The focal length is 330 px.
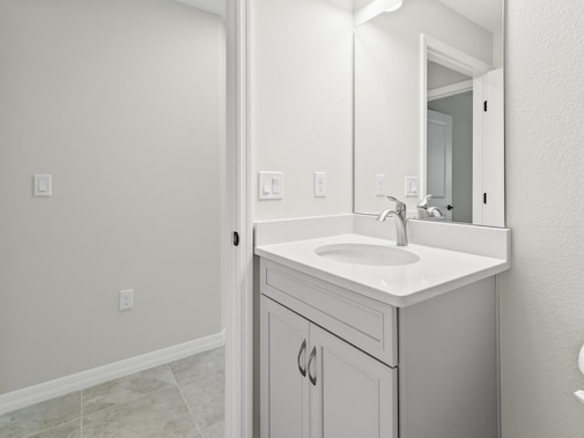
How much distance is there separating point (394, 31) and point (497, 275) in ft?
3.67

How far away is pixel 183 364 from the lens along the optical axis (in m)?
2.18

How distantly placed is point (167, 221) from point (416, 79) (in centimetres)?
167

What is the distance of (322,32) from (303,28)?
0.11m

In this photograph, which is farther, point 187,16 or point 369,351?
point 187,16

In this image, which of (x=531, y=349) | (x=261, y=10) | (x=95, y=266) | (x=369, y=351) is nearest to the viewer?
(x=369, y=351)

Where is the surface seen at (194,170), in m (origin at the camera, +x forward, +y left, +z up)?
(2.26, 0.64, 0.33)

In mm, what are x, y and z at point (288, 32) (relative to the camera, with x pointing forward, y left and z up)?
(1397, 12, 793)

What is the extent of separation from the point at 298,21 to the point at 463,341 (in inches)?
54.5

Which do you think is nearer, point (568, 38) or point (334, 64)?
point (568, 38)

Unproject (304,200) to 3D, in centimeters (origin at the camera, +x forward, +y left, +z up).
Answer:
(148, -6, 8)

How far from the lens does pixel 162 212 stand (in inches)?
85.3

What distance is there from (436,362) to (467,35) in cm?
111

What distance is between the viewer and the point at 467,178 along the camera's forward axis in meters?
1.19

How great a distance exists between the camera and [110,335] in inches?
80.4

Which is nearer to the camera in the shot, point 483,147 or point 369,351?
point 369,351

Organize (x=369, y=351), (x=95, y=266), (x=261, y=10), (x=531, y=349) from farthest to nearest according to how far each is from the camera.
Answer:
(x=95, y=266) → (x=261, y=10) → (x=531, y=349) → (x=369, y=351)

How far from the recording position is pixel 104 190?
1980 mm

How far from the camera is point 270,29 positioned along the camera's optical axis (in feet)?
4.41

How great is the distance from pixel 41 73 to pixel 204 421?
1939mm

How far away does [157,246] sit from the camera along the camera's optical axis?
85.4 inches

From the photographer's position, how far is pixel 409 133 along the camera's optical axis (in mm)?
1447

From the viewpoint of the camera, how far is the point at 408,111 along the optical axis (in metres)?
1.45
